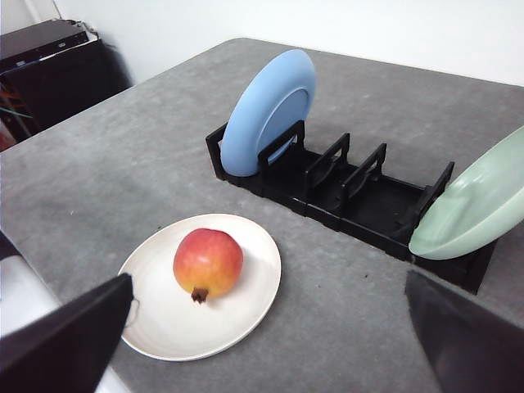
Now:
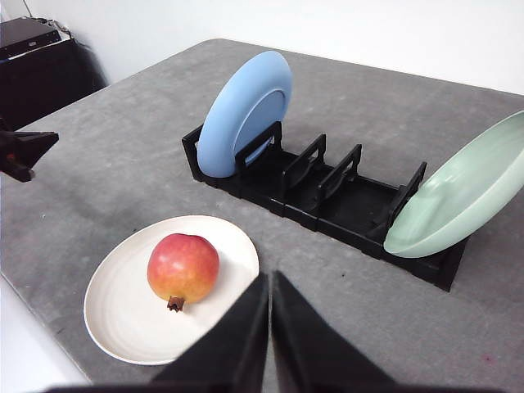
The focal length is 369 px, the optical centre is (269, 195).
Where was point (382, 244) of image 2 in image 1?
[407, 245]
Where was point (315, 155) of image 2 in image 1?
[338, 154]
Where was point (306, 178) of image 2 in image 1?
[329, 177]
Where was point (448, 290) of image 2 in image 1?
[475, 293]
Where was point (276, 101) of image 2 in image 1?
[299, 99]
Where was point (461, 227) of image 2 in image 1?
[491, 229]
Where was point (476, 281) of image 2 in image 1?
[505, 285]
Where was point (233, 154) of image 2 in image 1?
[256, 153]
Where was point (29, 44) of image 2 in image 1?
[59, 45]
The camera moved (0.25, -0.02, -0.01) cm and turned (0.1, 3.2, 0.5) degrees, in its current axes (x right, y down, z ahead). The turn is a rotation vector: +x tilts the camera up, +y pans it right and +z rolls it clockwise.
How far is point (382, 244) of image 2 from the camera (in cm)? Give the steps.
In image 1: (407, 245)
Lens distortion: small
Without the rotation = (407, 245) rotated by (-0.1, -3.2, -0.5) degrees = (384, 244)
Disparity in x = 384 - 382 = 2 px, too small to triangulate
Depth by eye ≈ 43.2 cm
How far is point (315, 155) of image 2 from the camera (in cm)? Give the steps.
In image 1: (338, 154)
Lens distortion: small
Without the rotation = (338, 154) rotated by (-0.1, -3.2, -0.5) degrees = (317, 155)
Disparity in x = 317 - 315 = 2 px, too small to triangulate
Depth by eye ≈ 59.7 cm
